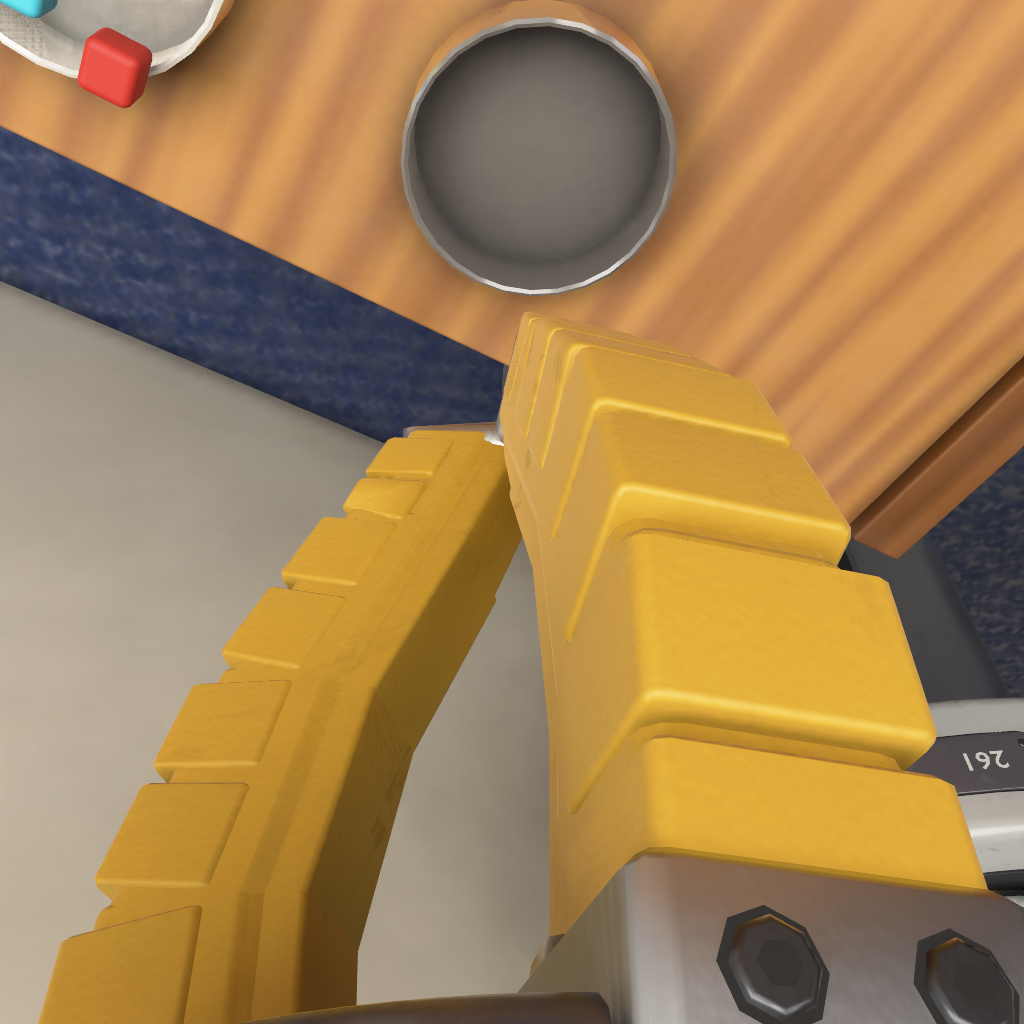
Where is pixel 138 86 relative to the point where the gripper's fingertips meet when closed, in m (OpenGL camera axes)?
(-0.122, 0.125, -0.150)

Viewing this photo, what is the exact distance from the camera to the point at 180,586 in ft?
3.252

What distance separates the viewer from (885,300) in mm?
382

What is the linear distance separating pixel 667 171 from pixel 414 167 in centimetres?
9.1

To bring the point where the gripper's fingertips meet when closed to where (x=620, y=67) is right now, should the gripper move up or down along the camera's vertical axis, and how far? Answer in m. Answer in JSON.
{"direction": "up", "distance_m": 0.146}

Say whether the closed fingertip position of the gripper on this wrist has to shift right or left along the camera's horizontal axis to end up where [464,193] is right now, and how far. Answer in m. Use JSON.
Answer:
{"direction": "left", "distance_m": 0.022}

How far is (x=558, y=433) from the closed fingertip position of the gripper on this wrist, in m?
0.059

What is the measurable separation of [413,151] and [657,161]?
0.297 ft

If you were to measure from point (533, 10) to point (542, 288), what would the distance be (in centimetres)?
9.3

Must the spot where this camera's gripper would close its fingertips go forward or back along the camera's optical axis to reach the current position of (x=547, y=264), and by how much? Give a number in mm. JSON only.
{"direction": "forward", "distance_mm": 225}

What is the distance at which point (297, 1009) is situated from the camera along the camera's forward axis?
0.079m

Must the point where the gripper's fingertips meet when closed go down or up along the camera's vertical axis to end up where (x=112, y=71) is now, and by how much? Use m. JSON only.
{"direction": "up", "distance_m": 0.126}

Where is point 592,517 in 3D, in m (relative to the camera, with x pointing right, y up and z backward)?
(0.006, 0.000, -0.064)

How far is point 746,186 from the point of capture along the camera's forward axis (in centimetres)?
35.2

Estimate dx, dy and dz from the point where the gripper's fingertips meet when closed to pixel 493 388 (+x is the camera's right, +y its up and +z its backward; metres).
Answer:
(-0.030, 0.163, -1.146)

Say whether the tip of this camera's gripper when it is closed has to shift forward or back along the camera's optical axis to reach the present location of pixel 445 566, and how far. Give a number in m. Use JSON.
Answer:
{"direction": "back", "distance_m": 0.024}

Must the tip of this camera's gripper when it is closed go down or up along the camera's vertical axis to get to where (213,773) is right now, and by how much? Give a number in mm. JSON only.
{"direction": "down", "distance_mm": 38}

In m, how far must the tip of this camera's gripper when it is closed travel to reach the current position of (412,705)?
0.047

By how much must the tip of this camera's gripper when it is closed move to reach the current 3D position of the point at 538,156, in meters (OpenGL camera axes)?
(0.006, 0.123, -0.201)

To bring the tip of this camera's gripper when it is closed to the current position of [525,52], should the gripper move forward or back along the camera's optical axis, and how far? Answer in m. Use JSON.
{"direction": "forward", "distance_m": 0.178}
